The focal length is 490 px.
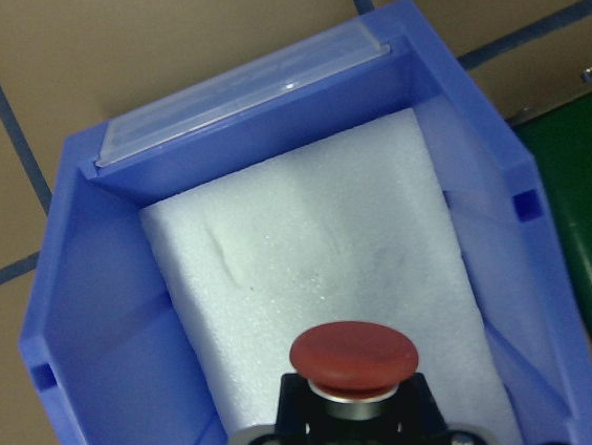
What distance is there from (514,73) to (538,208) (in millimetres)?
164

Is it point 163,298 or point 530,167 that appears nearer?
point 530,167

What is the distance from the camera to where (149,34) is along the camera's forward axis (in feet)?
1.026

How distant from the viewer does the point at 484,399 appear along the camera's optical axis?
279 millimetres

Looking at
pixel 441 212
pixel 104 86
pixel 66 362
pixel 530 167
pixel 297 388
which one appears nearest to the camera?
pixel 297 388

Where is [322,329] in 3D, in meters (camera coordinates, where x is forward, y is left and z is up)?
(0.152, -0.008, -0.033)

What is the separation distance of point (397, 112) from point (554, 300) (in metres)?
0.142

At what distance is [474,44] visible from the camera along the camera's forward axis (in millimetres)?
294

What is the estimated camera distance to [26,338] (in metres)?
0.189

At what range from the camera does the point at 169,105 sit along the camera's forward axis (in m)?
0.263

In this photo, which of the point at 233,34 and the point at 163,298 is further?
the point at 233,34

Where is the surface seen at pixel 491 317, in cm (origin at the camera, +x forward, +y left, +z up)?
(25.4, -10.4, -5.1)

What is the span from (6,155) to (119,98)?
0.087 m

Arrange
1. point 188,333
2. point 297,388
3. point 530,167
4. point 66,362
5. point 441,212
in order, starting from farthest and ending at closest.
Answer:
point 188,333 > point 441,212 > point 66,362 > point 530,167 > point 297,388

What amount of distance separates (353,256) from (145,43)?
188 mm

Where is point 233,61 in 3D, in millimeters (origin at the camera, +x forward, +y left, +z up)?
(309, 39, 101)

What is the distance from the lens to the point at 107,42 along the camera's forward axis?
0.316 meters

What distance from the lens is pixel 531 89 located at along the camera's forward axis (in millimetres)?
293

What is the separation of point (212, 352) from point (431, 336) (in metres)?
0.130

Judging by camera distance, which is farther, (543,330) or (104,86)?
(104,86)

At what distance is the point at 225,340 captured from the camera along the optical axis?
29.0 cm

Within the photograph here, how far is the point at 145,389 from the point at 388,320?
136mm

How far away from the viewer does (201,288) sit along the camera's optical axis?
0.290 m
